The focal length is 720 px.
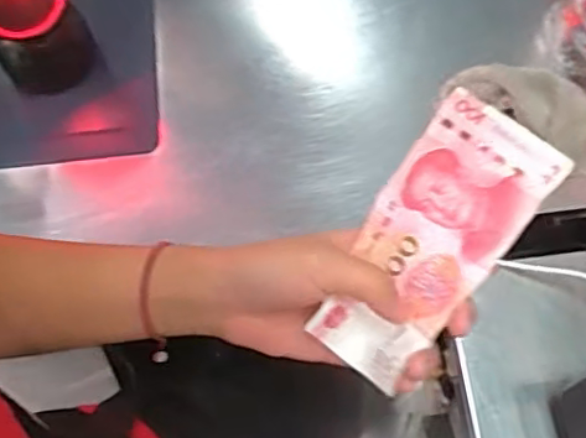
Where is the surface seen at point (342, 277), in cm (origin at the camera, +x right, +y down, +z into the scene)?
(2.4, 2.8, 35.0)

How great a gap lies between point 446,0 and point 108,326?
0.554 metres

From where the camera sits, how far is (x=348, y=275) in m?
0.349

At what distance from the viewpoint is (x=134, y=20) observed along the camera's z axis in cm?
75.2

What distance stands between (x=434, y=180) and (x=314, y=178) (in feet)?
1.068

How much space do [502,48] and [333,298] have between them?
498 millimetres

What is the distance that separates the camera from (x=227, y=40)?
0.773m

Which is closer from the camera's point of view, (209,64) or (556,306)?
(556,306)

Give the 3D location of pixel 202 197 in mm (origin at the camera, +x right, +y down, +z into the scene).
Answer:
(-88, -21, 705)

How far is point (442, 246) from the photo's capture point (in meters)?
0.383

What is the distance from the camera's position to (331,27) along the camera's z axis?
30.39 inches

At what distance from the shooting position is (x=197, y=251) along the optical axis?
395 millimetres

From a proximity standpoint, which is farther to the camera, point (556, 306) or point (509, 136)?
point (556, 306)

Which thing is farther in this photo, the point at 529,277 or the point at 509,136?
the point at 529,277

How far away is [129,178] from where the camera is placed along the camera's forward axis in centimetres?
70.2

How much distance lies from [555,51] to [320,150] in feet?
0.927

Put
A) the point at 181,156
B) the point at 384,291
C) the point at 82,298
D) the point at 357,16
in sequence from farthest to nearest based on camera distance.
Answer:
the point at 357,16 → the point at 181,156 → the point at 82,298 → the point at 384,291

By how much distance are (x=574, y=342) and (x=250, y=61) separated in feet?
1.400

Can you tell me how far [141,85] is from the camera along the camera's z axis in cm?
72.4

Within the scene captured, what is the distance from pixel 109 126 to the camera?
0.708 meters

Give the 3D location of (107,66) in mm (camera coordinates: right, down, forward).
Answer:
(-185, -153, 723)

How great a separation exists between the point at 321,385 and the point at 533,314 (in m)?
0.203

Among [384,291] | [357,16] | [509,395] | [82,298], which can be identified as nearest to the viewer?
[384,291]
